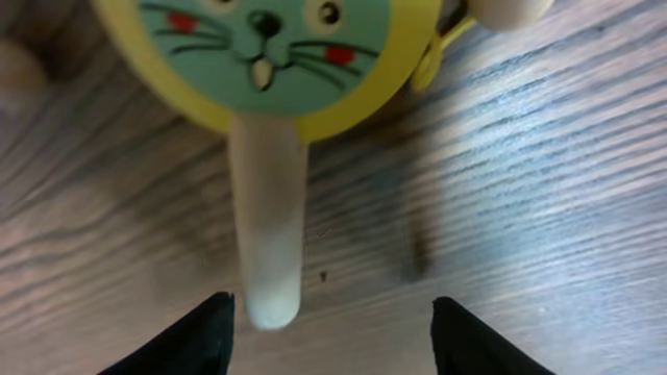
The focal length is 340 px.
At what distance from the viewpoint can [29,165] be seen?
0.267 feet

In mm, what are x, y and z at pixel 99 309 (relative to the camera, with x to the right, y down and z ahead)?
(-88, 45, 124)

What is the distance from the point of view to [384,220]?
0.09 metres

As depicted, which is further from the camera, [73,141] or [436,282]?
[436,282]

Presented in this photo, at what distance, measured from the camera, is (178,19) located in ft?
0.16

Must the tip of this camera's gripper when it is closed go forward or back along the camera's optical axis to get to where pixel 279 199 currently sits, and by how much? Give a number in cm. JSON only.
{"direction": "back", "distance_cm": 2.9}

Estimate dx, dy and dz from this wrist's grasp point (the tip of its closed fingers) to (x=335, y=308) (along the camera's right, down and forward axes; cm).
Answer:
(0.1, 0.7, 2.0)

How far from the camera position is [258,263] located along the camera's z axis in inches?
2.93

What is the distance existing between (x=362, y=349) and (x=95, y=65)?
0.408 feet

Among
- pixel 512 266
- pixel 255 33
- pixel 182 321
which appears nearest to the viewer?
pixel 255 33

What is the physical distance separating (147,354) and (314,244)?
4.6cm

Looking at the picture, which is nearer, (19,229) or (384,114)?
(384,114)

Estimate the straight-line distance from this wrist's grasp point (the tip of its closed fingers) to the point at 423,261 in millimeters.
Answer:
29

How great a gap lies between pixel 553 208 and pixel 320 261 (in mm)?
62

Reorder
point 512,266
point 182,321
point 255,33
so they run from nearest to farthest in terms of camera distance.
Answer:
point 255,33
point 182,321
point 512,266

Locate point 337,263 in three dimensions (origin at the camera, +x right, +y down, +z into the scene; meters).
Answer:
(0.000, 0.022, 0.099)

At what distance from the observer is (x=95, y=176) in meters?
0.08

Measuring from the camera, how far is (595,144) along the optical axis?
0.07m

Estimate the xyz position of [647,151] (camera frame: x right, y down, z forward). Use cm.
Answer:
(6.5, -0.8, 7.0)

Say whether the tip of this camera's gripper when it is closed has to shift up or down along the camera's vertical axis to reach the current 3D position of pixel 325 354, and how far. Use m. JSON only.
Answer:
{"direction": "down", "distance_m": 0.034}

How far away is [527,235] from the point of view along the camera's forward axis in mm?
88

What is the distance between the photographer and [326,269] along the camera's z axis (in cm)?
10.1

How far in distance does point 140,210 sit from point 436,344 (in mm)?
87

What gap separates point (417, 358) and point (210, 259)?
0.09 m

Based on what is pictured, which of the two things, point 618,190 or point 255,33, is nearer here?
point 255,33

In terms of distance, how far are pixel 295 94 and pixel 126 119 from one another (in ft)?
0.14

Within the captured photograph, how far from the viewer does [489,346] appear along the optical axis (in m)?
0.07
